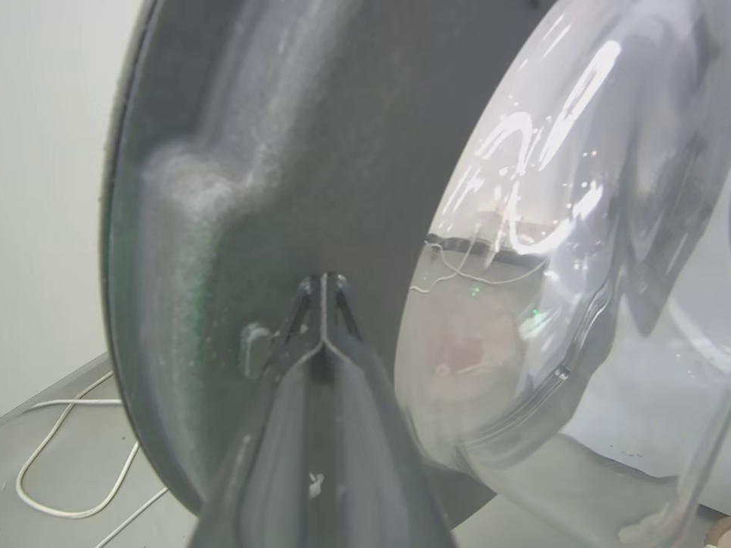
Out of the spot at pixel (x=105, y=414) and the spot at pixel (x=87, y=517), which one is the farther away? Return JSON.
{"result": "spot at pixel (x=105, y=414)"}
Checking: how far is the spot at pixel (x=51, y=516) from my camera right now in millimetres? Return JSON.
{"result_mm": 579}
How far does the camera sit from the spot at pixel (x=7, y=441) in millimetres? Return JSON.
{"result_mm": 715}
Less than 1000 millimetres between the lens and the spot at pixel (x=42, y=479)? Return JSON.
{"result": true}
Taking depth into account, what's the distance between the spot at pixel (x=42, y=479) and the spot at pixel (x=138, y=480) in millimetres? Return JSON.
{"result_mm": 202}
